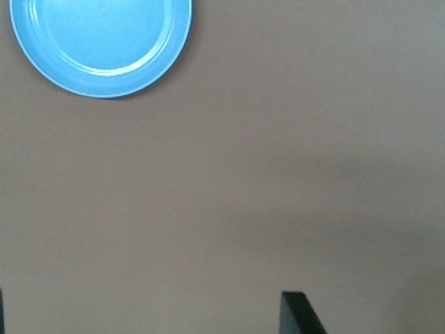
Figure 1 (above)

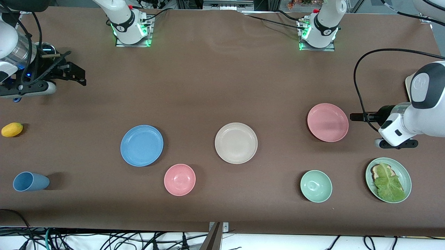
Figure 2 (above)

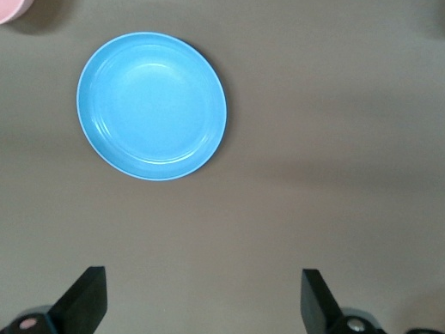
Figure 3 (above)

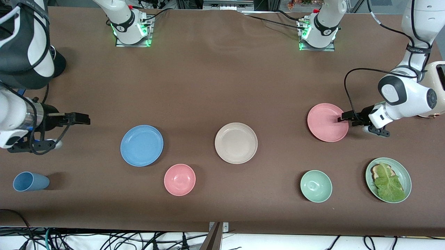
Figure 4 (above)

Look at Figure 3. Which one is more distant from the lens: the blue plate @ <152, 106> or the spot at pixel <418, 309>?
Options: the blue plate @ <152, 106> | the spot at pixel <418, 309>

the spot at pixel <418, 309>

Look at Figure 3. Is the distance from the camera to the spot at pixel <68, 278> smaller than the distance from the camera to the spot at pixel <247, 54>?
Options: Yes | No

No

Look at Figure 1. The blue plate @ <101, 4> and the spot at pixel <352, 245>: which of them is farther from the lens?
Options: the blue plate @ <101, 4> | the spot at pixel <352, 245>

the spot at pixel <352, 245>

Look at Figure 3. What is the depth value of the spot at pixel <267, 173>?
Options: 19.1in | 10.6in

19.1in

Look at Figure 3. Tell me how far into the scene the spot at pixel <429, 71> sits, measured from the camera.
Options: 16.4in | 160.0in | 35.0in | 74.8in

16.4in

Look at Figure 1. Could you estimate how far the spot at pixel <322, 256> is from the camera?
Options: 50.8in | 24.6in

24.6in

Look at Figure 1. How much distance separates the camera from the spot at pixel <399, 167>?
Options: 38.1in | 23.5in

23.5in

